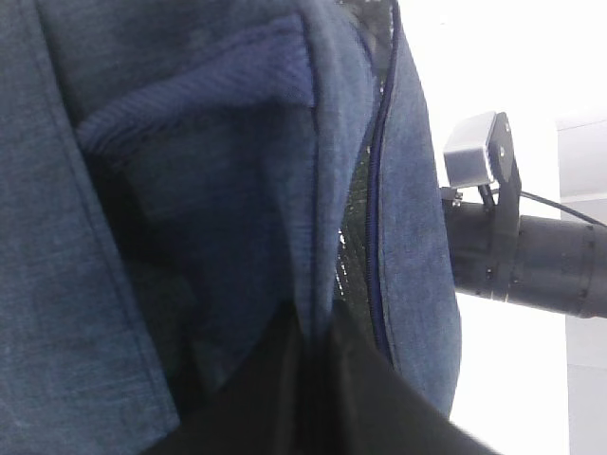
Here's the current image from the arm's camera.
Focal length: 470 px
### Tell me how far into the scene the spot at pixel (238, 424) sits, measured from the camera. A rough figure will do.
~7 centimeters

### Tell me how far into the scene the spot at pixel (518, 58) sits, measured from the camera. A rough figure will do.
~57 centimeters

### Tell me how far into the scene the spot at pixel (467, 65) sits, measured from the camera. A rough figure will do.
~54 centimeters

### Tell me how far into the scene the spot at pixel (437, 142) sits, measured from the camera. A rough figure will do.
~49 centimeters

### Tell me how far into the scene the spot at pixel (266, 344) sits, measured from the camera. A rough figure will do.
~9 centimeters

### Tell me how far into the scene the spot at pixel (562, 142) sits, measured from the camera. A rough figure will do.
~80 centimeters

